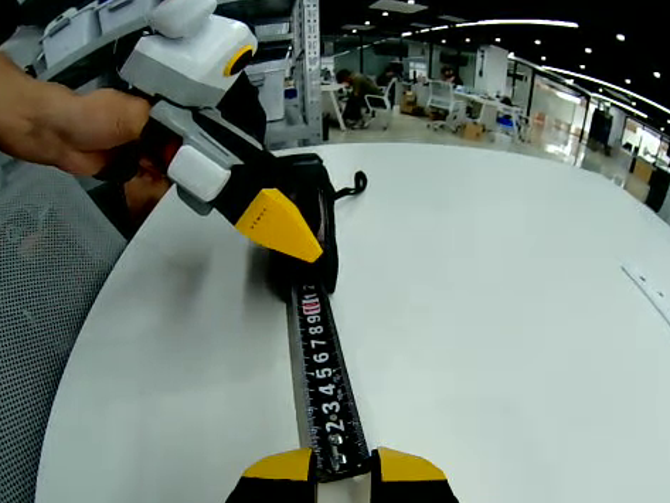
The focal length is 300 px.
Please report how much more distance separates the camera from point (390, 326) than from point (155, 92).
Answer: About 5.3 centimetres.
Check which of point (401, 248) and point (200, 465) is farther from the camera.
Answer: Point (401, 248).
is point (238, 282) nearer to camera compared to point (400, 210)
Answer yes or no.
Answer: Yes.
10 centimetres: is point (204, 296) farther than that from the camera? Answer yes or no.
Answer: Yes.
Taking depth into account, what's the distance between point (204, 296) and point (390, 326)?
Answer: About 14.2 centimetres.
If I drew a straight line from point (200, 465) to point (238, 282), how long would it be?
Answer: About 14.3 centimetres.
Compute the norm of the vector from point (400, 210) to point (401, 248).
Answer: About 7.5 centimetres.
